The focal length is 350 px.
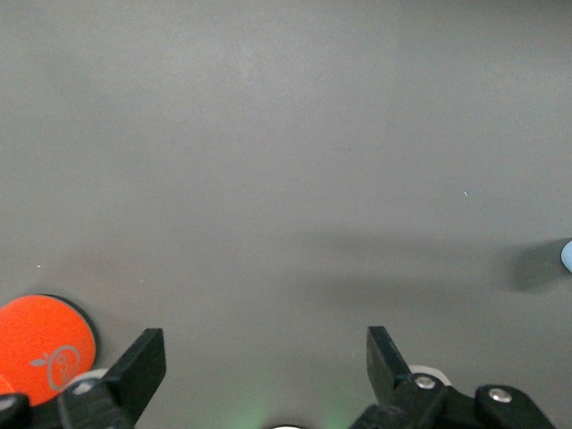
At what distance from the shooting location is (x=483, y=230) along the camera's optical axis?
0.541 meters

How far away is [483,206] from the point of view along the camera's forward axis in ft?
1.747

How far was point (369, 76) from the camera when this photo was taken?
19.69 inches

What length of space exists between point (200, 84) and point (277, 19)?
0.477 ft

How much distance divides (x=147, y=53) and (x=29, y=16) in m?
0.182

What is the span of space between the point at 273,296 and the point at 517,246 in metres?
0.402

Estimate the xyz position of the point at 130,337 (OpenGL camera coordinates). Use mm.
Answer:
(-288, -217, -628)

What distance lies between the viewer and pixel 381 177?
1.746 ft

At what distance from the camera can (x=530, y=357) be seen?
58.4cm

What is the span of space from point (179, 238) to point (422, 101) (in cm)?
43.5

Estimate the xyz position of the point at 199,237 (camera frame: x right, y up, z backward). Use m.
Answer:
(-0.147, -0.031, -0.574)

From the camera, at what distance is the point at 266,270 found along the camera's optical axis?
0.579m

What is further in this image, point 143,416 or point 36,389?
point 143,416

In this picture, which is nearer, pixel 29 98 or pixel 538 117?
pixel 538 117

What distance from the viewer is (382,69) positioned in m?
0.497

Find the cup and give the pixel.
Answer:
(567, 256)

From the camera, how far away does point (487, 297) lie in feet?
1.855

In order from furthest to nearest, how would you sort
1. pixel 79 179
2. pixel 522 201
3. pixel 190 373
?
pixel 190 373
pixel 79 179
pixel 522 201
